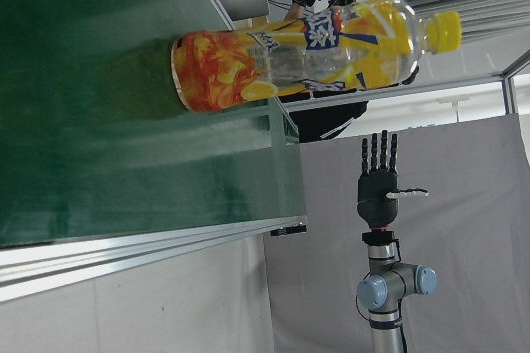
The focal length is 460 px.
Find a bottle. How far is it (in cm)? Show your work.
Location: (365, 46)
Edge pixels: (311, 15), (322, 90)
Size in pixels = √((322 - 311)² + (90 - 15)²) = 76 px
Actual size ≈ 6.0 cm
Depth = focal length × actual size / size in pixels = 460 × 6.0 / 76 = 36.3 cm
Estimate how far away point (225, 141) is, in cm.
51.3
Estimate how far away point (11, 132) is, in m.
0.172
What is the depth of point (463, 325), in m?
1.568
